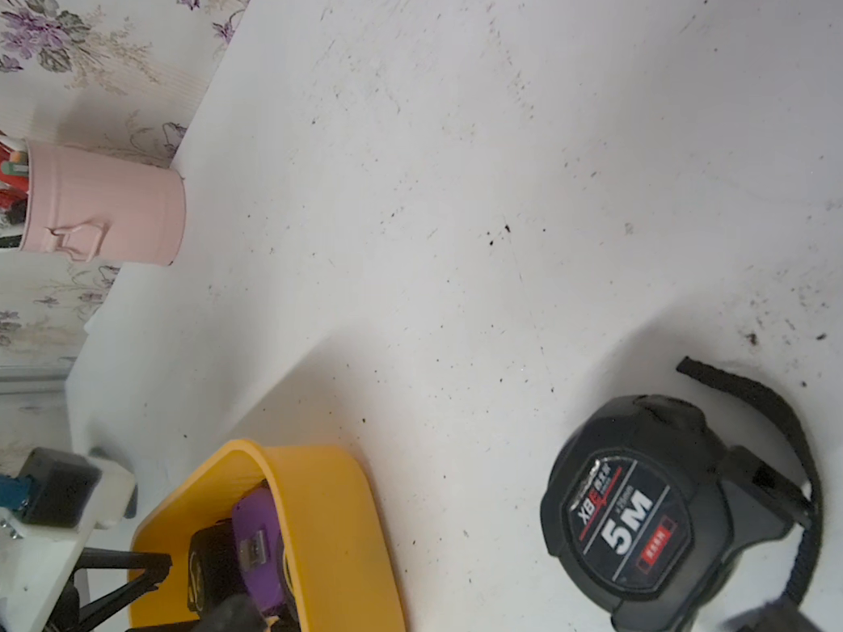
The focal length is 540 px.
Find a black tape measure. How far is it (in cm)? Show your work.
Pixel: (655, 507)
Edge pixels: (601, 606), (795, 413)
Apparent size = √((795 - 601)² + (606 - 413)²) = 274 px
Real size ≈ 8.7 cm
Distance from the camera = focal length · real size / apparent size = 540 · 8.7 / 274 = 17.1 cm
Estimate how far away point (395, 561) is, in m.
0.31
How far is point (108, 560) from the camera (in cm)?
37.2
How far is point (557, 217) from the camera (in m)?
0.25
